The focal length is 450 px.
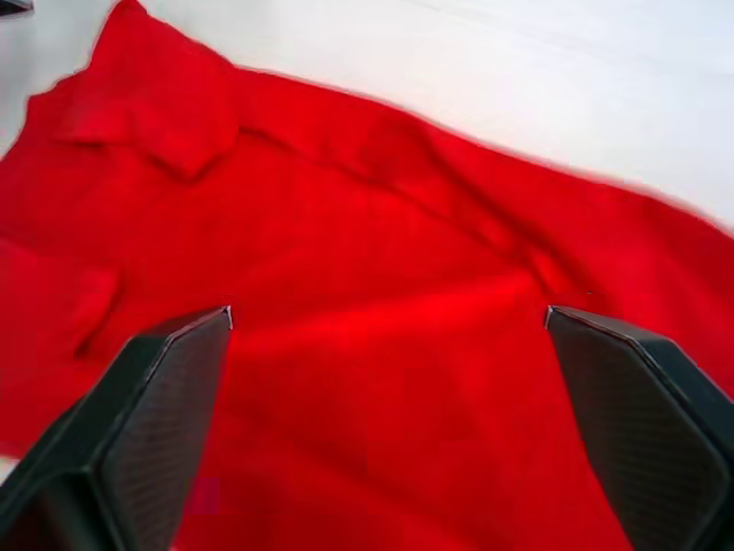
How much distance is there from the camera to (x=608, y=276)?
174mm

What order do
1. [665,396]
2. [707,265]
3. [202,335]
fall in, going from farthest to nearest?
[707,265] > [202,335] > [665,396]

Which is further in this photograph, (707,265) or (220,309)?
(707,265)

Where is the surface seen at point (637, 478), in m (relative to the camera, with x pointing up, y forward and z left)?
(-0.032, 0.069, -0.042)

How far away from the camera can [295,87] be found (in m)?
0.26

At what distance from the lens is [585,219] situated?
18.5 centimetres

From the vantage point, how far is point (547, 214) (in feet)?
0.62

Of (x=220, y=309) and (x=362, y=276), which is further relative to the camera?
(x=362, y=276)

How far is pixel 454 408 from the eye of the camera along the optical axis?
6.12 inches

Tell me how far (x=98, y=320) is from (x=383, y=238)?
0.14 meters

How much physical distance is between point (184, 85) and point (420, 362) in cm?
21.9

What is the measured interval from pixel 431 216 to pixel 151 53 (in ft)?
0.71

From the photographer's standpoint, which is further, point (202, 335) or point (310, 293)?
point (310, 293)

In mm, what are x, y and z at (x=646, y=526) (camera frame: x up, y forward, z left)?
(-39, 67, -42)

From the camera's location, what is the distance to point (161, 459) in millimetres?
66

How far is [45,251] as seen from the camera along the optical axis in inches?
8.87

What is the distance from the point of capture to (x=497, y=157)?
207mm

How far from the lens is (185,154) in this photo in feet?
0.80

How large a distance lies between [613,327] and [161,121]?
0.855 ft

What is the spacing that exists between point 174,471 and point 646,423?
0.242 feet

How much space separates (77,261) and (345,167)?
14.3cm

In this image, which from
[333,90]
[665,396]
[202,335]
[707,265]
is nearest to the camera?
[665,396]

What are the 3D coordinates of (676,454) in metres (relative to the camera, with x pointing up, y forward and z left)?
(-0.025, 0.061, -0.043)
